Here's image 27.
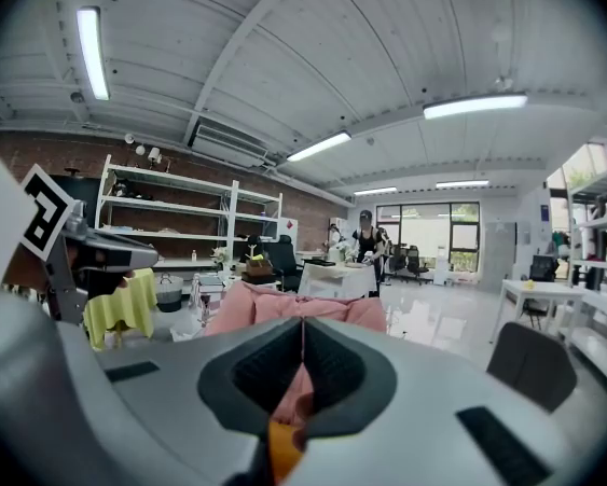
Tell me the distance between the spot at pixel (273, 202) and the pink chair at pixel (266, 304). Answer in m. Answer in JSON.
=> {"answer_m": 2.93}
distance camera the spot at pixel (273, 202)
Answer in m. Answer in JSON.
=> {"answer_m": 3.31}
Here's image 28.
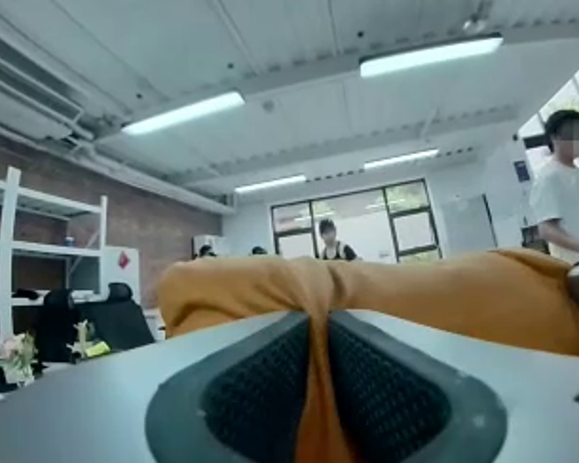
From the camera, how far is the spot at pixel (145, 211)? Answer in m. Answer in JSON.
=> {"answer_m": 4.03}
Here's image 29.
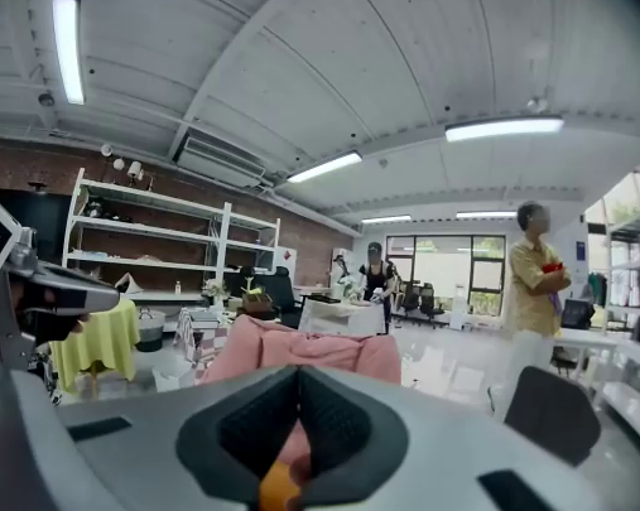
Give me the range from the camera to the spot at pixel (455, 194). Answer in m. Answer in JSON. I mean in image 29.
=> {"answer_m": 3.27}
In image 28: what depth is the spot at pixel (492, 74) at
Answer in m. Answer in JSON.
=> {"answer_m": 2.53}
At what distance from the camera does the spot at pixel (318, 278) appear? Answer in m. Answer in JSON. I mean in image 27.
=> {"answer_m": 1.87}
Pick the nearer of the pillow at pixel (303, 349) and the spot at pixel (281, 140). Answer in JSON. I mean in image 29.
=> {"answer": "pillow at pixel (303, 349)"}
